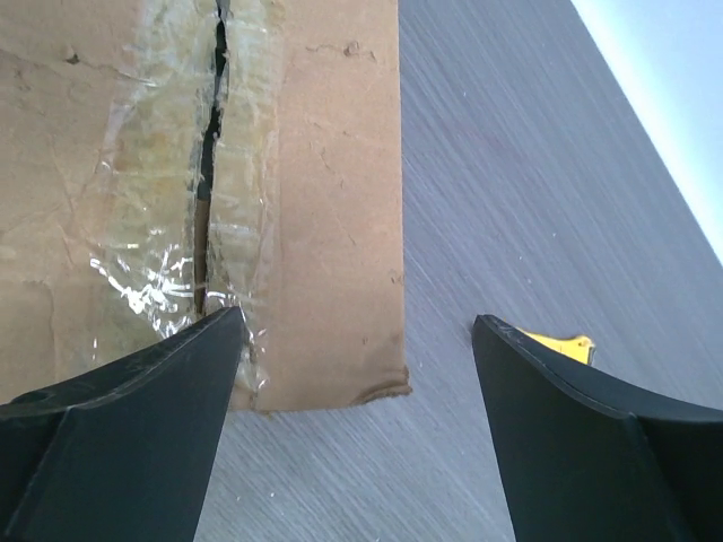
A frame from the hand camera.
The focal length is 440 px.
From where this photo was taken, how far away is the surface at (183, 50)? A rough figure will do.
17 centimeters
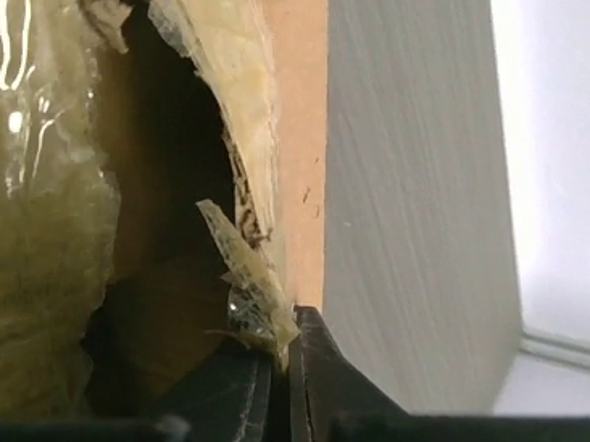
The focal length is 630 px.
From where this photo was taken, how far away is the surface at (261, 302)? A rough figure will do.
10 centimeters
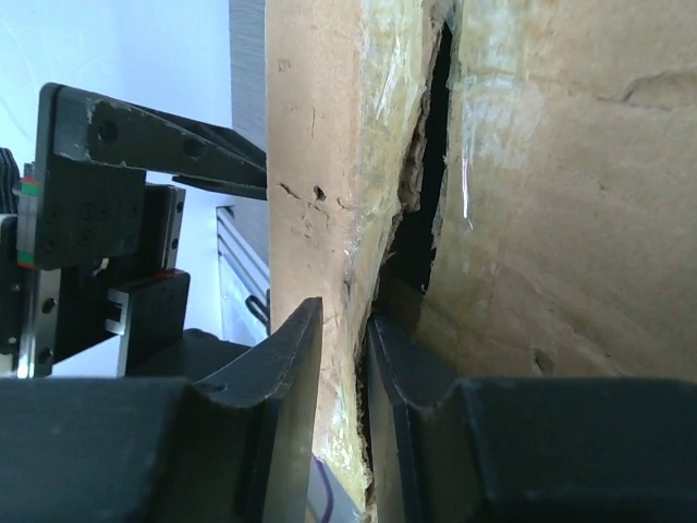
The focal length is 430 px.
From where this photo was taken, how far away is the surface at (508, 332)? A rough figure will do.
9 centimeters
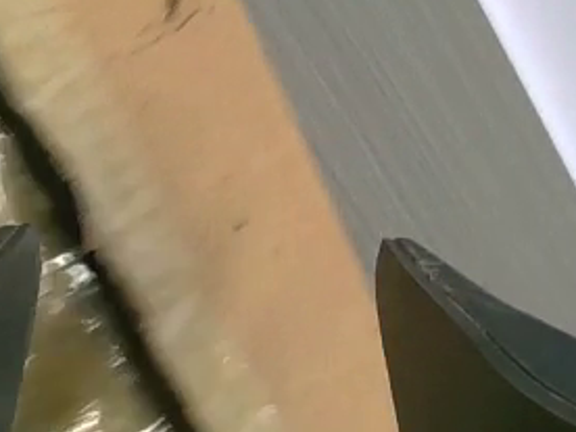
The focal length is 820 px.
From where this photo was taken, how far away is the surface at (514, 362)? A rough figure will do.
9 centimeters
